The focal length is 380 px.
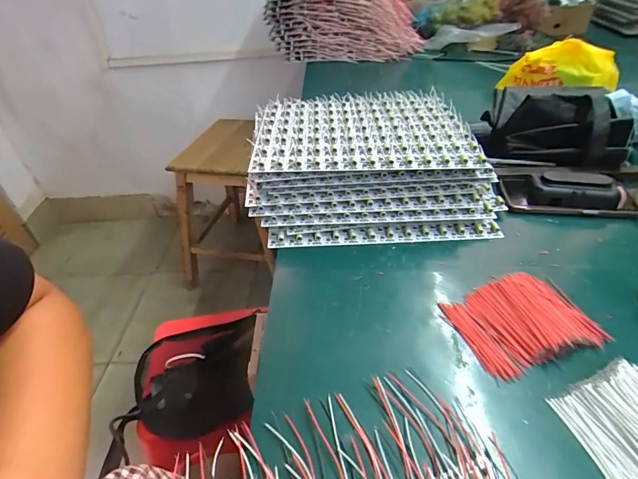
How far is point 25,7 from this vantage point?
50.80 inches

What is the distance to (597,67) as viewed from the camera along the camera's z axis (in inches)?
26.86

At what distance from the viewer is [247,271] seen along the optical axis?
1.417m

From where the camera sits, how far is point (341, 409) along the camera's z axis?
0.305 metres

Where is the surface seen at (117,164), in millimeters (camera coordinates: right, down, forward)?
(-889, -330, 1688)

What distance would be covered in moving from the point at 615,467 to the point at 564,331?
4.20 inches

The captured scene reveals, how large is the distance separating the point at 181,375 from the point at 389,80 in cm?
90.0

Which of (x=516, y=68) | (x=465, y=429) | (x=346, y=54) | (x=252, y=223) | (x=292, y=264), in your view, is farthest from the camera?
(x=252, y=223)

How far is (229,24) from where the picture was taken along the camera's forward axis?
1107 mm

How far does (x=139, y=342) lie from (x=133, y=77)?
99.2cm

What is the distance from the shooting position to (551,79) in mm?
711

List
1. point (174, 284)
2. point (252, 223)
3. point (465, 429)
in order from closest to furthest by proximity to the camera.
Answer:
point (465, 429), point (174, 284), point (252, 223)

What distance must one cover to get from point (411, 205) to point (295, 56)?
79.7 centimetres

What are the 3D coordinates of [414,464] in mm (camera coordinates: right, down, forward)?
(67, 159, 270)

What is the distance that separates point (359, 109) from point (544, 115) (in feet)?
0.888

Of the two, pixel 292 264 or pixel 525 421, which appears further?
pixel 292 264

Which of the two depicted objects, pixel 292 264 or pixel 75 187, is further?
pixel 75 187

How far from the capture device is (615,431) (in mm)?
284

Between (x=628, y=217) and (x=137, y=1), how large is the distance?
1416 mm

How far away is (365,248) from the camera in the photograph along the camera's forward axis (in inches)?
18.34

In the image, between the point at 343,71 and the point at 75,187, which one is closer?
the point at 343,71

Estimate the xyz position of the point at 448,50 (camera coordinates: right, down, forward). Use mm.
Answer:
(355, -516, 1043)

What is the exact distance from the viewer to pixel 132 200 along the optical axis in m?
1.680
